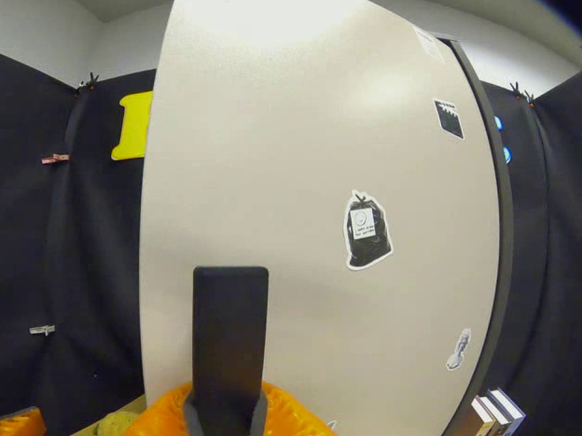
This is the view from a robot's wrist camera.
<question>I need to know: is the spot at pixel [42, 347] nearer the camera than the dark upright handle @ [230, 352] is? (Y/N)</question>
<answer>N</answer>
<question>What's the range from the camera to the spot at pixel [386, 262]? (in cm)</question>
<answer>17.5cm</answer>
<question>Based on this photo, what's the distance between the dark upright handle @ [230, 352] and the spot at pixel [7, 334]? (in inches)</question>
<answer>35.4in</answer>
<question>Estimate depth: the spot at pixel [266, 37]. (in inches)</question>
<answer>7.6in</answer>
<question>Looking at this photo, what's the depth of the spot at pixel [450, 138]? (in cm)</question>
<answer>20.1cm</answer>
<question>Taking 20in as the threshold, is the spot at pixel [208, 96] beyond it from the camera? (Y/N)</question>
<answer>N</answer>
